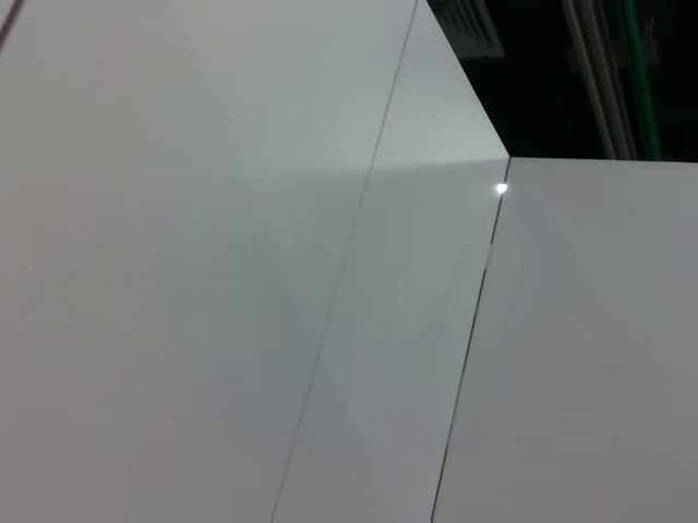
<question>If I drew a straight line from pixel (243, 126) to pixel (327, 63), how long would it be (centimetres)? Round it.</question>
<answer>14 cm.</answer>
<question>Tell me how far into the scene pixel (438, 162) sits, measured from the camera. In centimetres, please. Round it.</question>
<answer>86 cm.</answer>
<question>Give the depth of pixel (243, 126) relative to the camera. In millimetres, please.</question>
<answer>523 mm.</answer>
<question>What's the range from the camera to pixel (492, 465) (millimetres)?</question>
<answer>875 mm.</answer>
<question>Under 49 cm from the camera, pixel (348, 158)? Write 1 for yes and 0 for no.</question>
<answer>0</answer>
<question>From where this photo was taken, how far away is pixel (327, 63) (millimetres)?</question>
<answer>617 mm.</answer>
